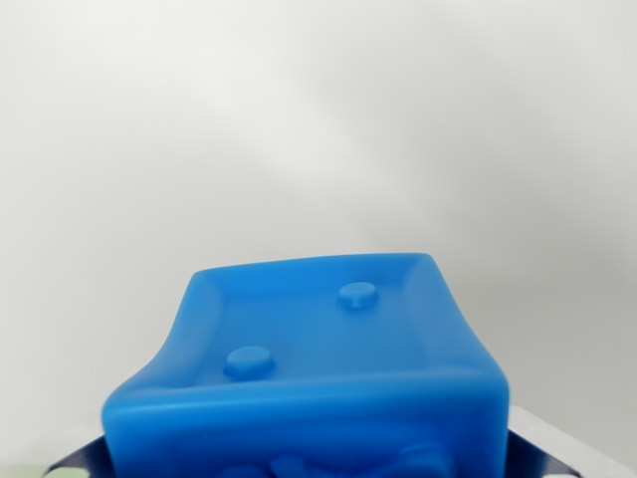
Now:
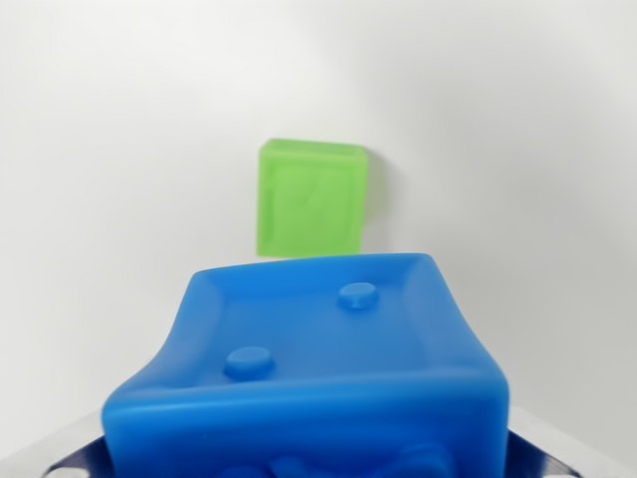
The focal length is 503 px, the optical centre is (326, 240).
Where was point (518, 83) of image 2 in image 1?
out of view
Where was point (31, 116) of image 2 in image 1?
out of view
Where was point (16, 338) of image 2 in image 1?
out of view
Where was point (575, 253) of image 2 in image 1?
out of view
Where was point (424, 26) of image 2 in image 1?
out of view
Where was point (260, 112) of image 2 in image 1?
out of view
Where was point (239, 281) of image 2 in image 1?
moved
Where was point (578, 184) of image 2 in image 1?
out of view
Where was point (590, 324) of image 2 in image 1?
out of view
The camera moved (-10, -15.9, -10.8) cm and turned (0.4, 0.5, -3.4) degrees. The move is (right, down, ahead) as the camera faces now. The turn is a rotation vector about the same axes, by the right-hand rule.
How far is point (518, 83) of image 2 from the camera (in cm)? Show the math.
In image 1: out of view, so can't triangulate
Estimated depth ≈ 28.2 cm
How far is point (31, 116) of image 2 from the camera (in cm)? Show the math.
In image 1: out of view, so can't triangulate
Estimated depth ≈ 28.8 cm
